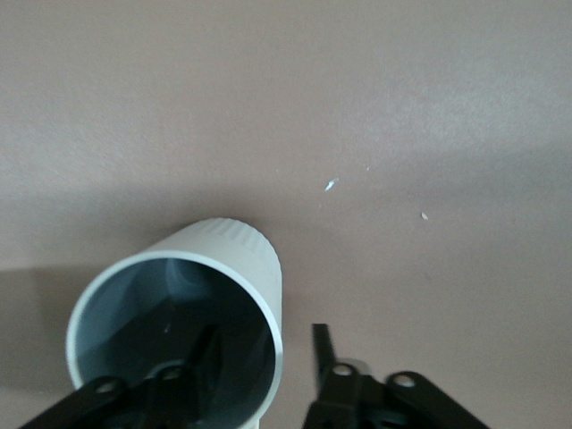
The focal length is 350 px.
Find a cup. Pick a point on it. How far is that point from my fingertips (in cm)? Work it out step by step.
Where the fingertips would meet: at (265, 341), depth ≈ 16.4 cm
Cup: at (134, 307), depth ≈ 17.2 cm
Ahead = object depth - fingertip depth = 17.2 - 16.4 = 0.8 cm
Right of the fingertips ≈ -6.6 cm
Down from the fingertips ≈ -1.4 cm
Distance = sqrt(ahead^2 + right^2 + down^2) = sqrt(0.8^2 + (-6.6)^2 + (-1.4)^2) = 6.8 cm
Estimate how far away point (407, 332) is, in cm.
22.8
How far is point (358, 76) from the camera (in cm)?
20.3
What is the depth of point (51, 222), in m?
0.214
